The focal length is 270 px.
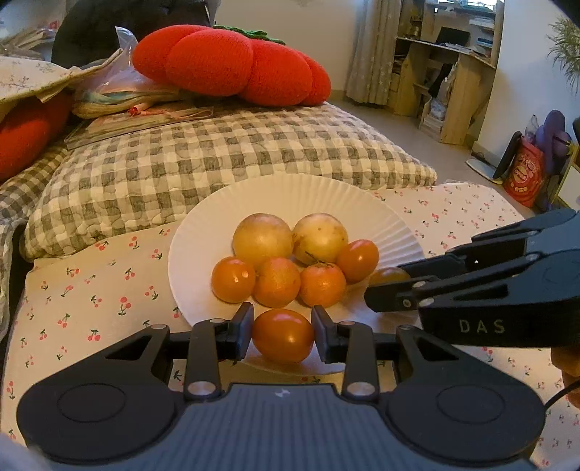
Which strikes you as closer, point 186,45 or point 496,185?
point 186,45

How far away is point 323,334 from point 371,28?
7.742 feet

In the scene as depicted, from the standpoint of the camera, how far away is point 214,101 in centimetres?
41.4

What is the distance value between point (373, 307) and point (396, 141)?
1.668 meters

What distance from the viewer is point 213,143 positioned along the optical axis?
0.302m

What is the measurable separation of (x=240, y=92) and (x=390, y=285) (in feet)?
1.147

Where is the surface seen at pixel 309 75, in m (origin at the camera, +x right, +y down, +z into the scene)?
(0.045, -0.278, 0.368)

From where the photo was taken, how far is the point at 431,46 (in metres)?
1.486

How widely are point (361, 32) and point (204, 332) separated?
8.021 feet

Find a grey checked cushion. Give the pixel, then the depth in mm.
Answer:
[232,156], 297 mm

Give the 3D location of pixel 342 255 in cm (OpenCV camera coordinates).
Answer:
(4.9, 0.6, 21.6)

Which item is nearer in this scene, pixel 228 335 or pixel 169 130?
pixel 228 335

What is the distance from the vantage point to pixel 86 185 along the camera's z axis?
241mm

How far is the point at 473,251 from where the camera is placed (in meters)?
0.142

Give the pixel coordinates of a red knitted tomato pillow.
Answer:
(232, 62)

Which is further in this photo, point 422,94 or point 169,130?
point 422,94

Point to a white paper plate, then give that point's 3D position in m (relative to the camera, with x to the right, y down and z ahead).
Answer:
(297, 196), at (0.017, -0.055, 0.279)

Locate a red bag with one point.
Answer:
[524,174]

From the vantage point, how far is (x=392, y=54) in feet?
5.441

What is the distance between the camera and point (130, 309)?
21.1cm

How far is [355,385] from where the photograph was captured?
6.2 cm
